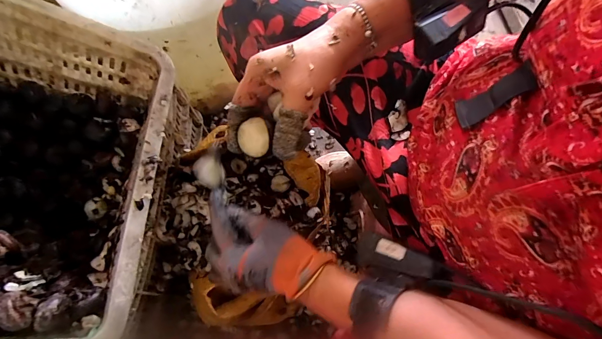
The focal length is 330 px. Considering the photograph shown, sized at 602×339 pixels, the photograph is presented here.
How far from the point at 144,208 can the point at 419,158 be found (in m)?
0.292

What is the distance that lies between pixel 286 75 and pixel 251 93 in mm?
38

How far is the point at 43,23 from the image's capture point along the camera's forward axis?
38.7cm

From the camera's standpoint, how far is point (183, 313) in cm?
59.8

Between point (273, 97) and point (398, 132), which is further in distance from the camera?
point (398, 132)

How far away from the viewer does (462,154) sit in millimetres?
265

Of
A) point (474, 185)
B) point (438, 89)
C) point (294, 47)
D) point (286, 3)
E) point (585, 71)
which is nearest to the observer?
point (585, 71)

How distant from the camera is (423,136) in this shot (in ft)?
1.052

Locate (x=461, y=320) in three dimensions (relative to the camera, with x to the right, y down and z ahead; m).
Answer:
(0.126, 0.119, 0.261)

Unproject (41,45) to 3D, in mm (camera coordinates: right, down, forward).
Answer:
(-330, -157, 420)

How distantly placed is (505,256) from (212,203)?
0.889 feet

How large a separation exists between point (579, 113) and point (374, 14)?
7.10 inches

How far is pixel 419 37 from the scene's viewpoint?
0.941ft

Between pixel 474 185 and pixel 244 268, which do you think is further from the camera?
pixel 244 268

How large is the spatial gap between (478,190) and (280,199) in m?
0.350

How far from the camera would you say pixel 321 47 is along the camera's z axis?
0.937 ft

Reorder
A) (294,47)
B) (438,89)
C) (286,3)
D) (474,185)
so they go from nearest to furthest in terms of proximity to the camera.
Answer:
(474,185)
(294,47)
(438,89)
(286,3)

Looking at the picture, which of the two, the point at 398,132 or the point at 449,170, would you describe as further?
the point at 398,132

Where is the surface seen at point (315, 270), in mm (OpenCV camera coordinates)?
(14, 94, 308)

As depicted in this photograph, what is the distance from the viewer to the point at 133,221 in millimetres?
350

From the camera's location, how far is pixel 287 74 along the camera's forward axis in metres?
0.286

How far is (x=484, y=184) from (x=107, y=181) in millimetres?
473

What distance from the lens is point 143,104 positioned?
20.58 inches
